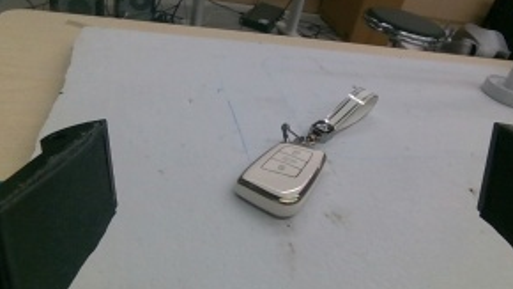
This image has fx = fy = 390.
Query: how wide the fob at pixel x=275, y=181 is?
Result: The fob at pixel x=275, y=181: about 3.8 cm.
